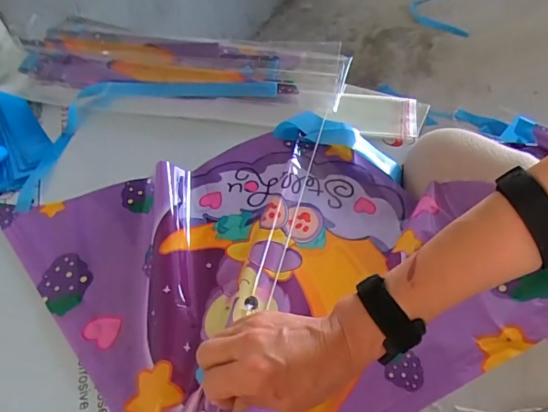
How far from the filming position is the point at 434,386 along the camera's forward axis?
1.209ft

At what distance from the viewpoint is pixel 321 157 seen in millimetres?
600

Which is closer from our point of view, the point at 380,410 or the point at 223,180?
the point at 380,410

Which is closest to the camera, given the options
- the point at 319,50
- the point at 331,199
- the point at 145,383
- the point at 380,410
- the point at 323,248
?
the point at 380,410

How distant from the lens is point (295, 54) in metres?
0.72

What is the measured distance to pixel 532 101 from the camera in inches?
49.40

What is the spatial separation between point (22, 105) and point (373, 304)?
692mm

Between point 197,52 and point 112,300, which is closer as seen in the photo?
point 112,300

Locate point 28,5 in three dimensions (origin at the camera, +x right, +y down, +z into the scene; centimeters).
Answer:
(-50.2, -40.9, 83.5)

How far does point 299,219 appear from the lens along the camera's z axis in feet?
1.70

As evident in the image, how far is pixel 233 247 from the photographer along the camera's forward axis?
527 millimetres

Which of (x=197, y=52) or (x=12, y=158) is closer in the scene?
(x=12, y=158)

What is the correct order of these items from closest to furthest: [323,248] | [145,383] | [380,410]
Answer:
[380,410], [145,383], [323,248]

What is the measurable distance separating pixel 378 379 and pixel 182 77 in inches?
22.32

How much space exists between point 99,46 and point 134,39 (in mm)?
68

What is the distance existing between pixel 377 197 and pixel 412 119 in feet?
0.52

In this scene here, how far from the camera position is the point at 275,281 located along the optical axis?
0.45 meters

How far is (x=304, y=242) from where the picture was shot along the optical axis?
495 millimetres

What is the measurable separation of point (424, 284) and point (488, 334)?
0.434ft

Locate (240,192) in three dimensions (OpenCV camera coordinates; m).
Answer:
(-0.047, -0.018, 0.575)

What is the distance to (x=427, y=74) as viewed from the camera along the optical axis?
136.0 centimetres

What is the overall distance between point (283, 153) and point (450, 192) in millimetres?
238

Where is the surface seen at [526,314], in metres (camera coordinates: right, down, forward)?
(0.236, 0.101, 0.382)
